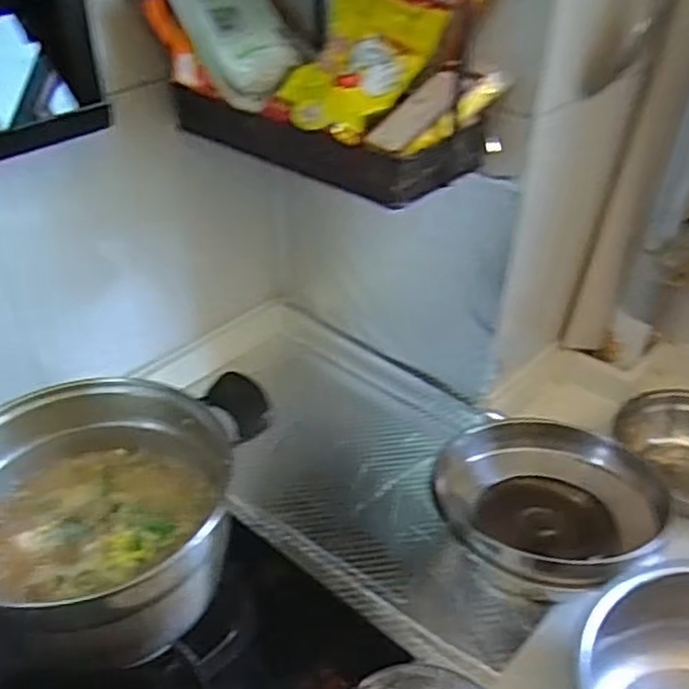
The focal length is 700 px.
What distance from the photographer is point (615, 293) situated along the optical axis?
1094 millimetres

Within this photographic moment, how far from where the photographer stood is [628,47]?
0.82 meters

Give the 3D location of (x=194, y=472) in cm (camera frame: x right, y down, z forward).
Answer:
(-15.4, 13.1, 70.7)

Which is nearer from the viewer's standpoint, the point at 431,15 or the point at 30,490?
the point at 30,490

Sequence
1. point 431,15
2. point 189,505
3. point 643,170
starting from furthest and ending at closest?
point 643,170 → point 431,15 → point 189,505

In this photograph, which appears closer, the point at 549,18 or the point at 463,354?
the point at 549,18

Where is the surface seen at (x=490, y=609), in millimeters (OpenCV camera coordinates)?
(172, 314, 812)

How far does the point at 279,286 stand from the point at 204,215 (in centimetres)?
19.2

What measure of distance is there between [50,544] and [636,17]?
0.82m

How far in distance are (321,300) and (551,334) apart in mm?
374

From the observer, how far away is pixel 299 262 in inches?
47.06

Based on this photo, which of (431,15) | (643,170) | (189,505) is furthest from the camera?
(643,170)

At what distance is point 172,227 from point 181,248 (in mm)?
41

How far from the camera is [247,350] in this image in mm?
1257

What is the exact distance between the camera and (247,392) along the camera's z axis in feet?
2.22

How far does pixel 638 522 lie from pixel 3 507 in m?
0.71

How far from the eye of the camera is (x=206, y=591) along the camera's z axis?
0.63 m

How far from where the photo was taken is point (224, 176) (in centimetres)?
107.8

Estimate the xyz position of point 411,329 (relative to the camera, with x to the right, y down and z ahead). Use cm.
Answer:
(10.0, -1.9, 108.1)

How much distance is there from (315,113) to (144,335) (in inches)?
21.10

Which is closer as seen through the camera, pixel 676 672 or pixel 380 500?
pixel 676 672

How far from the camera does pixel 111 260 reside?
105.0cm

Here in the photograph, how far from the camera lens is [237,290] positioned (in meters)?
1.22
